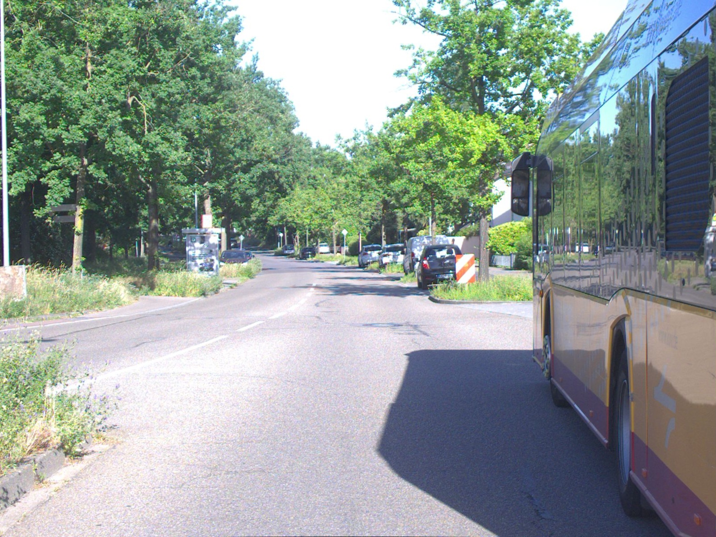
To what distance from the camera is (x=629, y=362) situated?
900 centimetres

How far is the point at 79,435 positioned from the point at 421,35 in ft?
106

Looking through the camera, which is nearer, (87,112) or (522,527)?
(522,527)

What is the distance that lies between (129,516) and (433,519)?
5.82 ft

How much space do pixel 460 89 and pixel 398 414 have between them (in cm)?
2875

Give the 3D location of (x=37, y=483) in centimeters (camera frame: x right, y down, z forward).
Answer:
(-196, 131, 935)

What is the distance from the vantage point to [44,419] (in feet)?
29.7

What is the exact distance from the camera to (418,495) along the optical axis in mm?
9487

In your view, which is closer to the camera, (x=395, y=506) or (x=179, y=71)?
(x=395, y=506)

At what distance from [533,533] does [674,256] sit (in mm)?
2115

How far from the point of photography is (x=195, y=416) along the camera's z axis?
1374 cm

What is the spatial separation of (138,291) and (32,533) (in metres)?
37.1

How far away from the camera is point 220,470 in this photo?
34.6 feet

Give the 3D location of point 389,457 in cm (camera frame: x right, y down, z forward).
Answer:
(23, 137, 1116)

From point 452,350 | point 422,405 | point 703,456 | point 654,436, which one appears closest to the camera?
point 703,456

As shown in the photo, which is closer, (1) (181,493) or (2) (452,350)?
(1) (181,493)

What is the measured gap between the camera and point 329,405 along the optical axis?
14.8m

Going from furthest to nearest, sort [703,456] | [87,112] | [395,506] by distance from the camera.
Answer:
[87,112]
[395,506]
[703,456]

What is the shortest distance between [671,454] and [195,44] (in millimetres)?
37036

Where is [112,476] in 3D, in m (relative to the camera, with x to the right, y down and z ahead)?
(-1.65, 1.39, 10.26)

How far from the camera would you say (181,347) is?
77.6 ft

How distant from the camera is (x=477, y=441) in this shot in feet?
39.8

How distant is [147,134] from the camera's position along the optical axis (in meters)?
46.0
